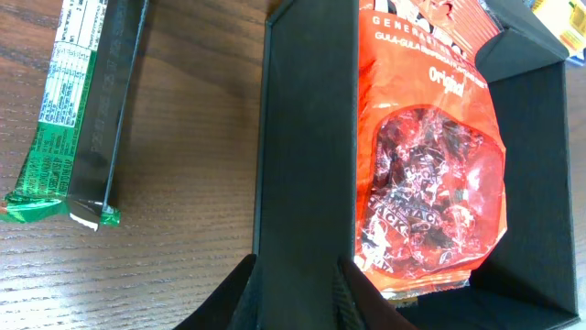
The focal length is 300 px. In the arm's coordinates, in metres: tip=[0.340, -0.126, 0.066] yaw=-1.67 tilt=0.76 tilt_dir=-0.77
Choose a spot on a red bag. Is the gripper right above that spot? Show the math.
Red bag: at (432, 216)
Where the gripper would land: (220, 240)
Offset right in the image ≈ 0.075 m
Offset up in the image ≈ 0.015 m
Image right, in the arm's axes = (cos(yaw), sin(yaw)) = (cos(-1.67), sin(-1.67)) = (-0.099, -0.995)
Image up, in the arm's axes = (-sin(yaw), cos(yaw)) = (0.995, -0.099)
Move = offset right × image right + offset up × image up = 0.075 × (-0.099, -0.995) + 0.015 × (0.995, -0.099) = (0.007, -0.076) m
Target = tip + move = (0.340, -0.126) + (0.007, -0.076) = (0.347, -0.202) m
Length of the move = √(0.007² + (-0.076)²) = 0.076 m
Lined up (within 0.02 m)? 0.076 ≥ 0.02, so no
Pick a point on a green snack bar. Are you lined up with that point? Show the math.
Green snack bar: at (64, 182)
Where the gripper would land: (220, 240)
Offset right in the image ≈ -0.068 m
Offset up in the image ≈ 0.028 m
Image right, in the arm's axes = (cos(yaw), sin(yaw)) = (cos(-1.67), sin(-1.67)) = (-0.099, -0.995)
Image up, in the arm's axes = (-sin(yaw), cos(yaw)) = (0.995, -0.099)
Move = offset right × image right + offset up × image up = -0.068 × (-0.099, -0.995) + 0.028 × (0.995, -0.099) = (0.035, 0.065) m
Target = tip + move = (0.340, -0.126) + (0.035, 0.065) = (0.375, -0.061) m
Length of the move = √(0.035² + 0.065²) = 0.074 m
Lined up (within 0.02 m)? 0.074 ≥ 0.02, so no
